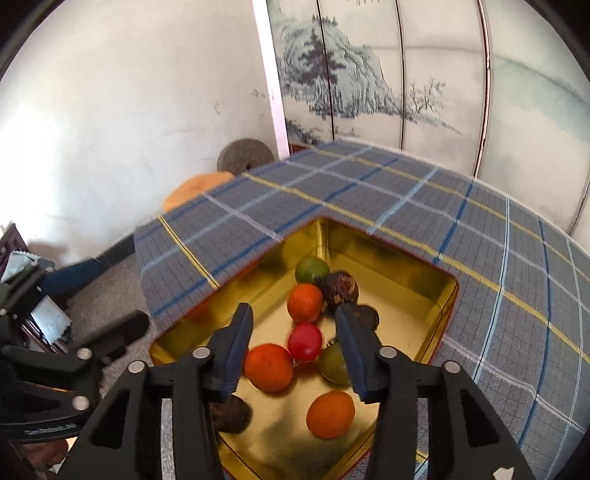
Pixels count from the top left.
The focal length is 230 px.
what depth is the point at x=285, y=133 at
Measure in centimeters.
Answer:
165.4 centimeters or so.
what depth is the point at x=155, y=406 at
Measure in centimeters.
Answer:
5.6 centimeters or so.
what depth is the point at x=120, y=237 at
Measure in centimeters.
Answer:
129.5 centimeters or so.
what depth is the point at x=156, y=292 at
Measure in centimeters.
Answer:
26.3 centimeters or so.
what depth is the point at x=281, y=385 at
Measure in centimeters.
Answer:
15.2 centimeters or so.
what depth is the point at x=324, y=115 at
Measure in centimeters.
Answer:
127.8 centimeters or so.
